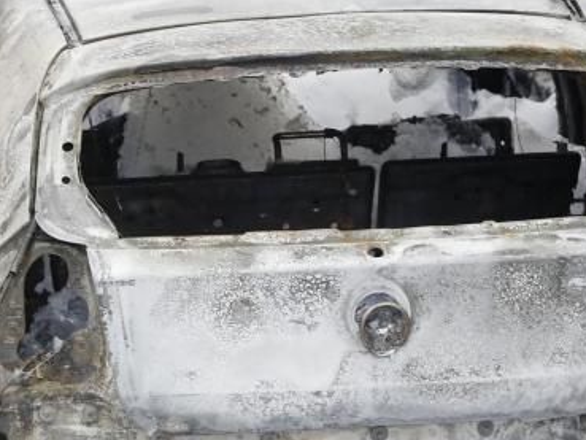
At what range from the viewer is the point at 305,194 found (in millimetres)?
11380

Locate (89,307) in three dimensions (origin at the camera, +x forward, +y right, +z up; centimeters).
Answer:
(955, -40, -17)

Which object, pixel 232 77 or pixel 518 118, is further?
pixel 518 118

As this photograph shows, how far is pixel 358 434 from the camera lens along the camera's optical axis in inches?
384

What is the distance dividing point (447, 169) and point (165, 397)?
216cm

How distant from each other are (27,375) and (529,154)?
7.17 ft

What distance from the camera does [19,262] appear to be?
9685 millimetres

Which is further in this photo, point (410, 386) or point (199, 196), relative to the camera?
point (199, 196)

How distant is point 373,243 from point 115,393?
60 centimetres

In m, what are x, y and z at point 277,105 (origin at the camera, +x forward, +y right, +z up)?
(11.94, -0.04, 0.28)

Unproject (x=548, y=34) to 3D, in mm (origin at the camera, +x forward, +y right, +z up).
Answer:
(10095, 532, 387)

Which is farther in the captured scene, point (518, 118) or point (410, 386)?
point (518, 118)

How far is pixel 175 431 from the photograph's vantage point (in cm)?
955

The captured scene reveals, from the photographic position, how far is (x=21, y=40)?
1045cm

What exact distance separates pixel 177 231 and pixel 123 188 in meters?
0.16

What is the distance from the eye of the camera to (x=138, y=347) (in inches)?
372

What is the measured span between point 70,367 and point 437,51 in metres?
1.00

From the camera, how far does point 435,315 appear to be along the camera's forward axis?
9.65 meters

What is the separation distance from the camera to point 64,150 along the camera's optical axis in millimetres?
9795

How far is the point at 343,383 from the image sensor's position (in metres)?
9.59

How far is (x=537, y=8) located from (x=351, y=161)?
1215 mm
